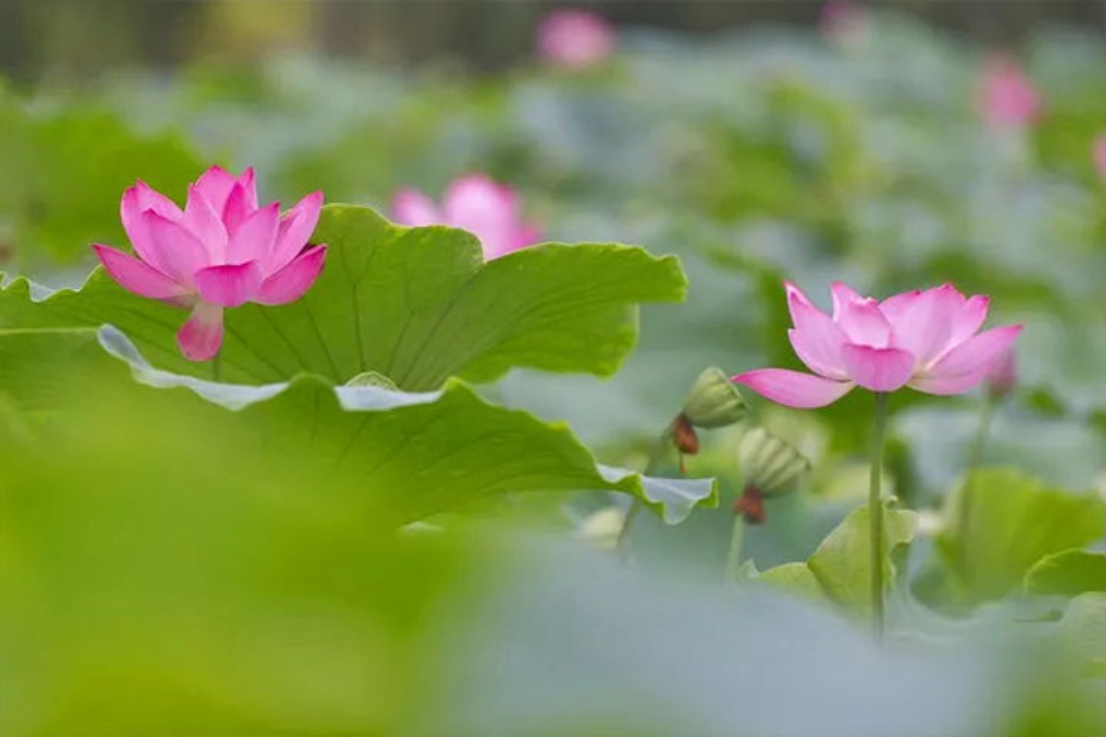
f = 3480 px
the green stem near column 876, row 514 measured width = 0.01 metres
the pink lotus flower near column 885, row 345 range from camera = 2.59 metres
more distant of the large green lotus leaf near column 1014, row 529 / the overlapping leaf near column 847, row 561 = the large green lotus leaf
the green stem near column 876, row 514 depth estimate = 2.49 metres
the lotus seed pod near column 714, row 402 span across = 0.05 metres
